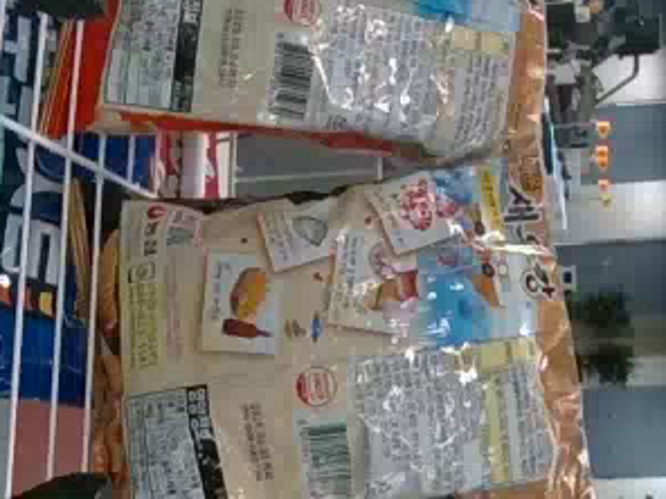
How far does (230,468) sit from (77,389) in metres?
0.11

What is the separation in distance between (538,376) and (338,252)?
3.93 inches

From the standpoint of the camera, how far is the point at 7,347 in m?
0.41

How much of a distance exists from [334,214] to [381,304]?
4.4 cm

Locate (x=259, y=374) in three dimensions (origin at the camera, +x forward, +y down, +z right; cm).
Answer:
(35.0, 4.8, -2.7)

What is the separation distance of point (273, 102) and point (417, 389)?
0.14 meters

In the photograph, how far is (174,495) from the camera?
34.9cm

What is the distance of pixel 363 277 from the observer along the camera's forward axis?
1.178 ft

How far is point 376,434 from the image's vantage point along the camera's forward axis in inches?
13.83

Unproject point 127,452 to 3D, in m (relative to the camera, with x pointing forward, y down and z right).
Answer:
(0.353, 0.078, -0.077)

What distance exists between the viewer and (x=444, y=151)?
1.320 ft

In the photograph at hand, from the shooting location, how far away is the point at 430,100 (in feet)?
1.30

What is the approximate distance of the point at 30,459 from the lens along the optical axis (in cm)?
44.4

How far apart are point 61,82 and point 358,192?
0.426ft

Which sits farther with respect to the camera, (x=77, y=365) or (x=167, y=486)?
(x=77, y=365)

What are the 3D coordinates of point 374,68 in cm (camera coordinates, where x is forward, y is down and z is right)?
(38.8, -7.9, 1.9)

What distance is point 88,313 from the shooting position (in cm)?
40.3

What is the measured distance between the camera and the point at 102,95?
14.90 inches

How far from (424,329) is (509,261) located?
5.0cm
